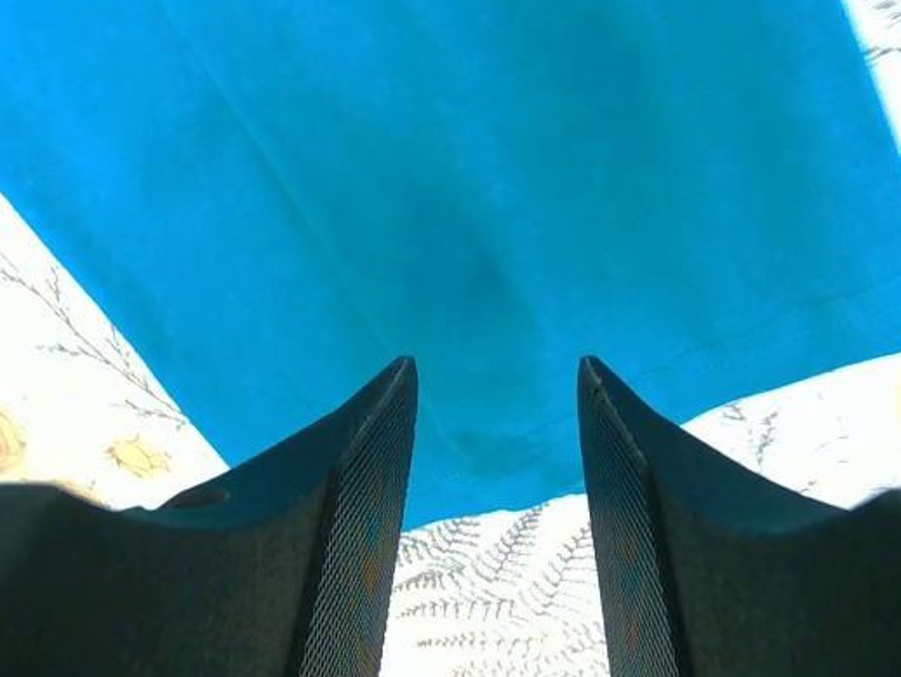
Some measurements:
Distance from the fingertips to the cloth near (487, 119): 2 inches.
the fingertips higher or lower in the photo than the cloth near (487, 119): Lower.
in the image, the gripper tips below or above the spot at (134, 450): Above.
